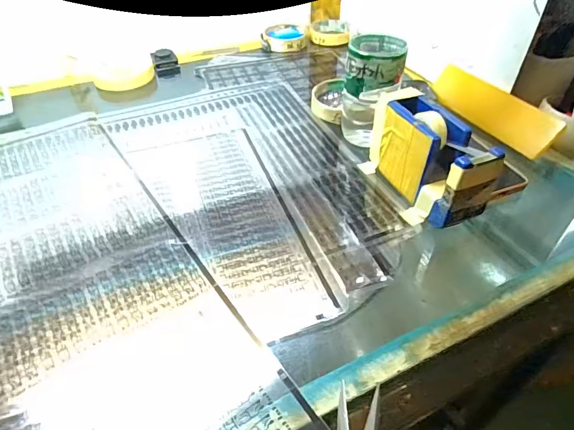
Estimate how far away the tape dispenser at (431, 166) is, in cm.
38.6
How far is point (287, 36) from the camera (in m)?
0.709
